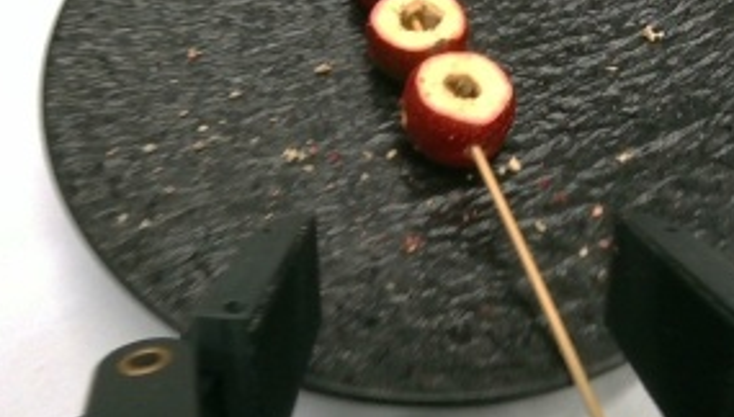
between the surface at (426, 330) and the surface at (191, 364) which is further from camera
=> the surface at (426, 330)
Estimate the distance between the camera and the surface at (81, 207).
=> 138 mm
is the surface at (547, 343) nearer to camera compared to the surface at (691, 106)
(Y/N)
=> Y
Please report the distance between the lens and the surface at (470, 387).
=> 120 mm
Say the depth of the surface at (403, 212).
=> 152 mm
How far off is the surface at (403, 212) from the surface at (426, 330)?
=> 35 mm
